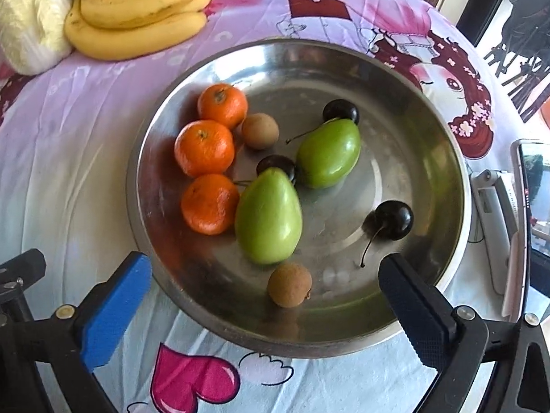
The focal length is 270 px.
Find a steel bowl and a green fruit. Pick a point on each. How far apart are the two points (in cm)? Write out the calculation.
Steel bowl: pixel (410, 159), depth ≈ 19.7 cm
Green fruit: pixel (269, 216), depth ≈ 13.9 cm
Difference in the image plane ≈ 11.9 cm
Depth difference = 19.7 - 13.9 = 5.8 cm
Straight-line distance = √(difference in the image plane² + depth difference²) = √(11.9² + 5.8²) = 13.2 cm
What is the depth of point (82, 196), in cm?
17.7
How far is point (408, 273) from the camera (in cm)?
8.4
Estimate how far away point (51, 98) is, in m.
0.223
